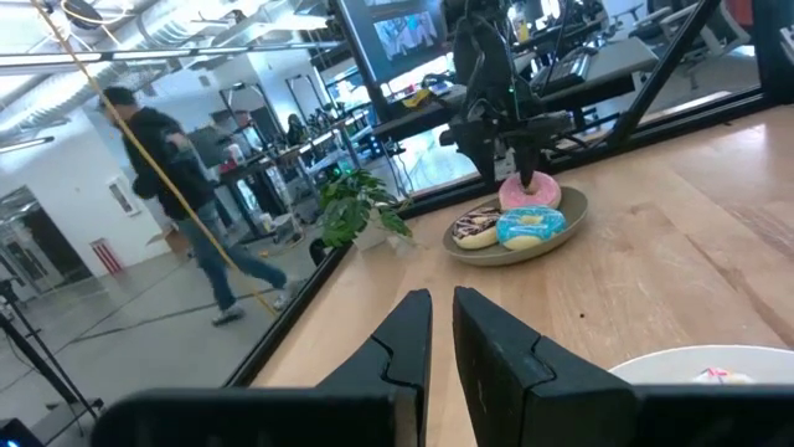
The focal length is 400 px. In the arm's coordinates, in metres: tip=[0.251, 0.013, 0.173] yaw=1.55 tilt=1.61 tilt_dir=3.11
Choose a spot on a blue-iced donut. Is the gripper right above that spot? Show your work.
Blue-iced donut: at (530, 224)
Where the gripper would land: below the image
Offset right in the image ≈ 0.101 m
Offset up in the image ≈ 0.367 m
Image right, in the arm's axes = (cos(yaw), sin(yaw)) = (cos(1.55), sin(1.55)) = (0.021, 1.000)
Image up, in the arm's axes = (-sin(yaw), cos(yaw)) = (-1.000, 0.021)
Move = offset right · image right + offset up · image up = 0.101 · (0.021, 1.000) + 0.367 · (-1.000, 0.021) = (-0.365, 0.109) m
Target = tip + move = (0.251, 0.013) + (-0.365, 0.109) = (-0.114, 0.122) m
Length of the move = √((-0.365)² + 0.109²) = 0.381 m
Lined up (within 0.02 m)? 0.381 ≥ 0.02, so no
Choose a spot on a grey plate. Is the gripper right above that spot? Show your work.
Grey plate: at (491, 256)
Where the gripper would land: below the image
Offset right in the image ≈ 0.044 m
Offset up in the image ≈ 0.347 m
Image right, in the arm's axes = (cos(yaw), sin(yaw)) = (cos(1.55), sin(1.55)) = (0.021, 1.000)
Image up, in the arm's axes = (-sin(yaw), cos(yaw)) = (-1.000, 0.021)
Move = offset right · image right + offset up · image up = 0.044 · (0.021, 1.000) + 0.347 · (-1.000, 0.021) = (-0.346, 0.051) m
Target = tip + move = (0.251, 0.013) + (-0.346, 0.051) = (-0.095, 0.064) m
Length of the move = √((-0.346)² + 0.051²) = 0.350 m
Lined up (within 0.02 m)? 0.350 ≥ 0.02, so no
